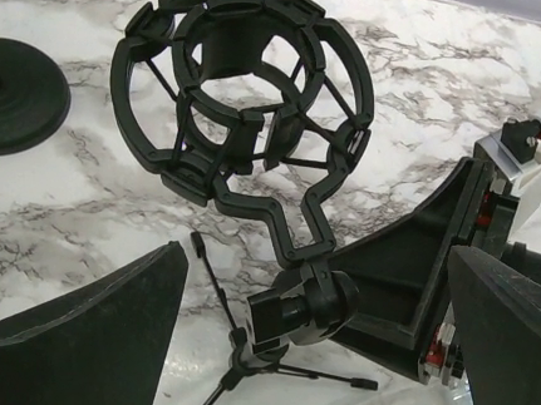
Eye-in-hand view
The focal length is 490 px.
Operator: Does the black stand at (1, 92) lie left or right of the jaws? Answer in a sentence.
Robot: The answer is left.
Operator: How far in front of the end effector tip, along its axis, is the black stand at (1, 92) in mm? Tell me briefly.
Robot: 244 millimeters more.
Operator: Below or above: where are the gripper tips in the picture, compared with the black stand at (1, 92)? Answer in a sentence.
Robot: The gripper tips appear below the black stand at (1, 92) in the picture.
